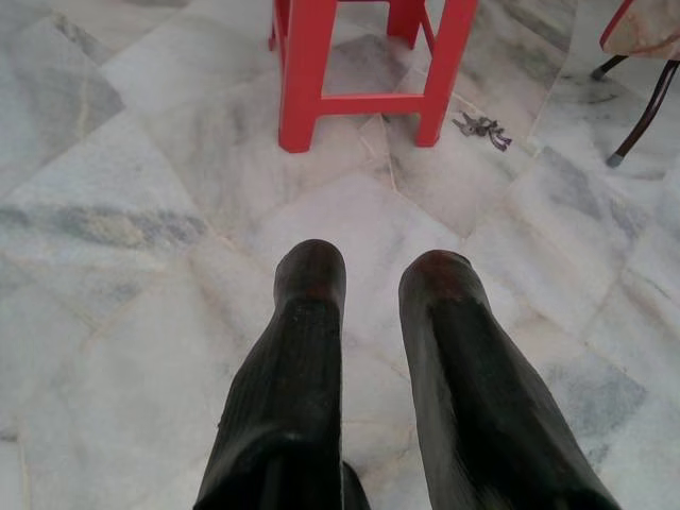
Find the distance between the spot at pixel (32, 133) and the camera.
1) 82 centimetres 2) 117 centimetres 3) 40 centimetres 4) 57 centimetres
Answer:
1
Less than 200 centimetres between the lens and the spot at pixel (201, 311)?
1) No 2) Yes
Answer:
2
Is the distance from the camera to the spot at pixel (645, 386) smaller than the distance from the camera to the spot at pixel (550, 137)?
1) No 2) Yes
Answer:
2
Of the two, the spot at pixel (337, 168) and the spot at pixel (49, 308), which is closest to the camera?
1) the spot at pixel (337, 168) 2) the spot at pixel (49, 308)
Answer:
2
